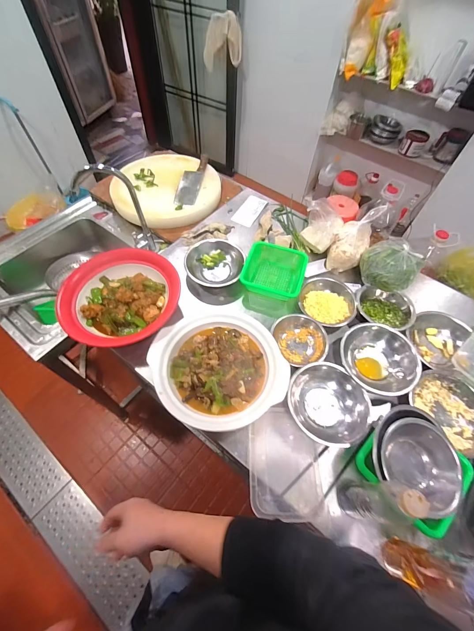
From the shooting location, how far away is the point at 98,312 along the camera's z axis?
2.348 ft

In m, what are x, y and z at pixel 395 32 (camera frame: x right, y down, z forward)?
(0.831, -1.487, 1.451)

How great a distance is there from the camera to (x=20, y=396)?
1.414 metres

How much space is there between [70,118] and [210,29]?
1216 mm

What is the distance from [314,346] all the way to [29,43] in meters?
2.619

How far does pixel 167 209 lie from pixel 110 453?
3.798ft

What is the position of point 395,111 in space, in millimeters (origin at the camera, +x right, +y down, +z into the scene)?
(1033, -1333, 1803)

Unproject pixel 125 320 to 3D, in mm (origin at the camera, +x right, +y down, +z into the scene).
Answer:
(-287, 13, 708)

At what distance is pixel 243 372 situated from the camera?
0.668 metres

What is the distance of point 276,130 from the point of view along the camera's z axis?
7.462 feet

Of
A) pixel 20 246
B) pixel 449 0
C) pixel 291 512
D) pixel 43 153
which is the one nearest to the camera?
pixel 291 512

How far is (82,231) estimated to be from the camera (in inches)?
44.21

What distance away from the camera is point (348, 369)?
67.3 cm

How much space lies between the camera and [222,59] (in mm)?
1981

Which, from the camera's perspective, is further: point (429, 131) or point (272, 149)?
point (272, 149)

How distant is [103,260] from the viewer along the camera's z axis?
77.2cm

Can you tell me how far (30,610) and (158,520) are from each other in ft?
4.223

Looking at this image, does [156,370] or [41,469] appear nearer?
[156,370]

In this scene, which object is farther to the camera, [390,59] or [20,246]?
[390,59]

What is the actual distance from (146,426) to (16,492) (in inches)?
22.64

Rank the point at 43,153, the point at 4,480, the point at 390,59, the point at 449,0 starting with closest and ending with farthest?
the point at 4,480 < the point at 449,0 < the point at 390,59 < the point at 43,153

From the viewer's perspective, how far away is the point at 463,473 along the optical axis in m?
0.545

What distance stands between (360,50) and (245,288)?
1770mm
